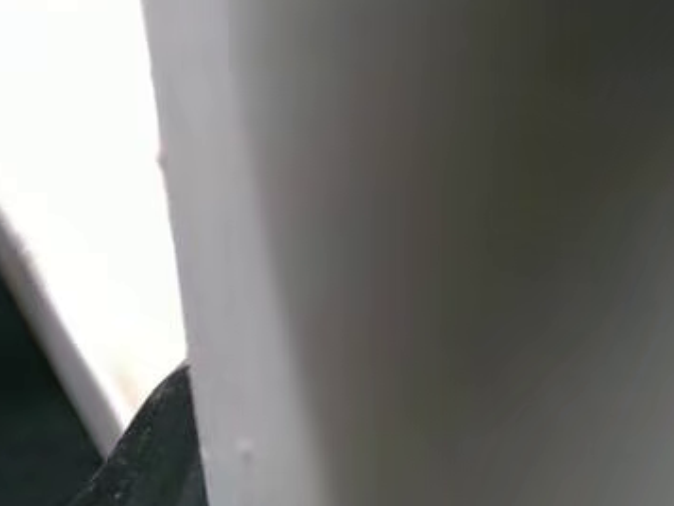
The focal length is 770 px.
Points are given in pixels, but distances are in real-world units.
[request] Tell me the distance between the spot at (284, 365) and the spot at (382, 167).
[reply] 0.019 metres
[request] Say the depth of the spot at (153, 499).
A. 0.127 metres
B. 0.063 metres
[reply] B
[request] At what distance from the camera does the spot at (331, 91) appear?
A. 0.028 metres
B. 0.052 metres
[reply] B
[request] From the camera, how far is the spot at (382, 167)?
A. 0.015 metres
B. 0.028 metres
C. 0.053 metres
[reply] C
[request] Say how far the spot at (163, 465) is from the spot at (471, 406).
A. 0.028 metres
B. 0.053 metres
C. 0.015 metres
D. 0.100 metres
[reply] A
